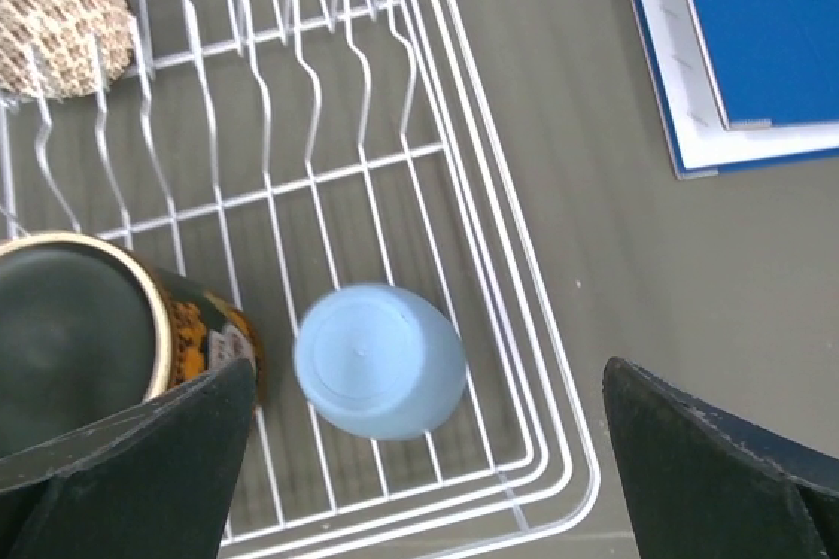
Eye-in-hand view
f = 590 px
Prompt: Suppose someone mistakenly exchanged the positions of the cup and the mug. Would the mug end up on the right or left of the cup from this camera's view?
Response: right

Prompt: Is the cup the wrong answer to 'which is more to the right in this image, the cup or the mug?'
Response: no

